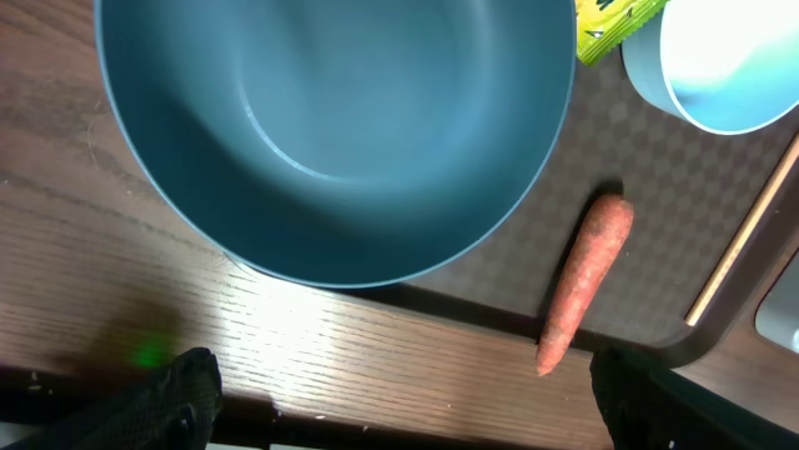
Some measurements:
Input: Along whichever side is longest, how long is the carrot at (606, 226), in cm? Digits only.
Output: 13.1
